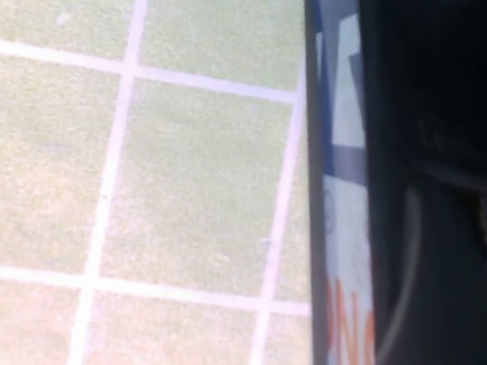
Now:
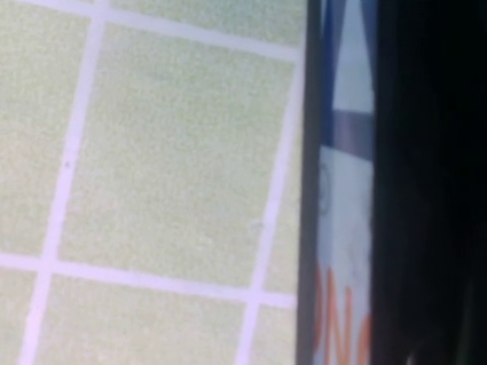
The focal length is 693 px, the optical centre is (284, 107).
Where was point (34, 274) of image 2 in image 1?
[79, 290]
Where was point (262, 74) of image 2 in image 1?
[265, 115]
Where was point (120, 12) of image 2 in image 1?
[146, 68]
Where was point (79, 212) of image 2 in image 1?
[116, 236]
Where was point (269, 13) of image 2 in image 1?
[269, 63]
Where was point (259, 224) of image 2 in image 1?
[267, 242]
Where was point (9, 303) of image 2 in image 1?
[59, 316]
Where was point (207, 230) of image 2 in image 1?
[223, 248]
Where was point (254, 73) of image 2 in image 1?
[258, 114]
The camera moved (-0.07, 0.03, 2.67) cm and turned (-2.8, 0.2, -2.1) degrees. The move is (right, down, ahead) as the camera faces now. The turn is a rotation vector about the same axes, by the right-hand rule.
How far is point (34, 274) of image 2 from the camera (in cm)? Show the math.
In image 1: (79, 290)
Lens distortion: small
Corrected for the turn = (79, 290) rotated by (2.8, -0.2, 2.1) degrees = (73, 247)
Disparity in x = 73 - 34 = 39 px
Pixels from centre = 73 - 284 = -211 px
Depth = (focal length * move right - pixels from centre * move ahead) / disparity = (693 * (-0.07) - (-211) * 2.67) / 39 = (-48.51 - (-563.37)) / 39 = 514.86 / 39 = 13.2 cm
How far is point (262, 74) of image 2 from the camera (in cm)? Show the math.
In image 1: (265, 115)
Lens distortion: small
Corrected for the turn = (265, 115) rotated by (2.8, -0.2, 2.1) degrees = (263, 80)
Disparity in y = 80 - 74 = 6 px, too small to triangulate
Depth: about 13.9 cm
